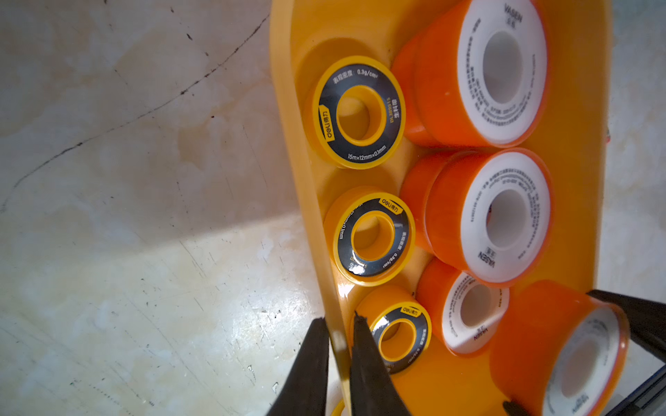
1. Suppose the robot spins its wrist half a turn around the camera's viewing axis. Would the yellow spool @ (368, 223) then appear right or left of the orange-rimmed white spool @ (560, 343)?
right
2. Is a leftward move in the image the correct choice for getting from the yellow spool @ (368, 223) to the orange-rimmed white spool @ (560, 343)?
no
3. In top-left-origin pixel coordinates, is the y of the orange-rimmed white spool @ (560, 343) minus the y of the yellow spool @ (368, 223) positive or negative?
positive
